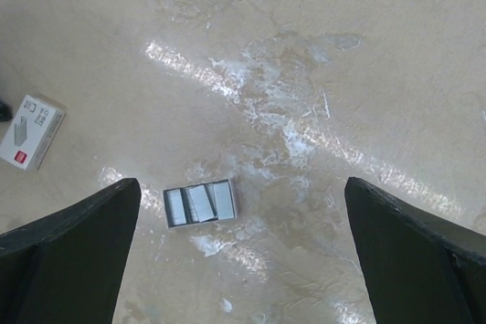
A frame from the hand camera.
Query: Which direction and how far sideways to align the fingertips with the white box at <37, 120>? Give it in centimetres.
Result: Looks like 16.3 centimeters left.
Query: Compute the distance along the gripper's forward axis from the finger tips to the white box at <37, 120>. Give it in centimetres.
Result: Something like 11.3 centimeters.
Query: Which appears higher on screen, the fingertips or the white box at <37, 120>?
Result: In the image, the white box at <37, 120> appears higher than the fingertips.
